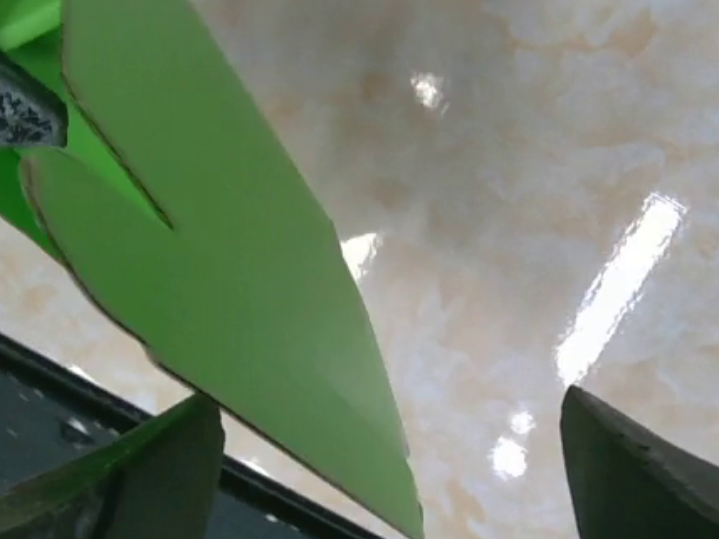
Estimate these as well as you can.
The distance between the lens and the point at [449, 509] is 0.339 metres.
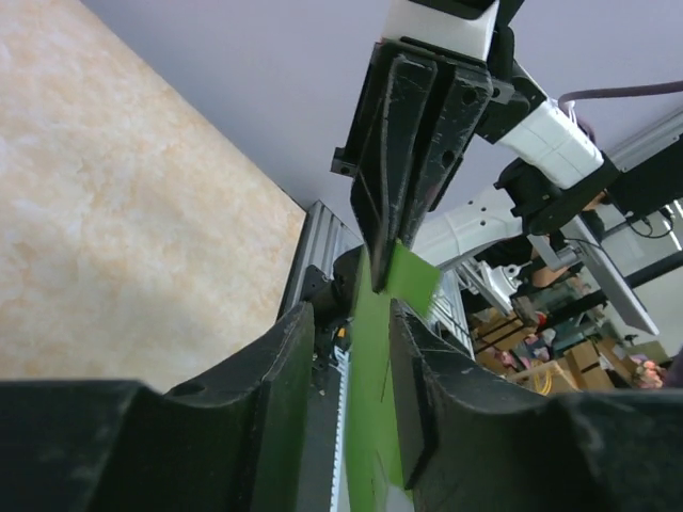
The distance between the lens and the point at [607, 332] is 4.371 metres.
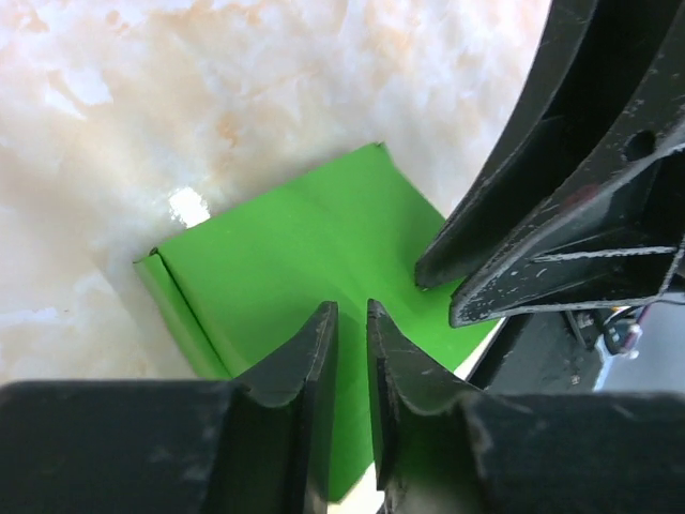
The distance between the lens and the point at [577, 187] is 0.131 metres.
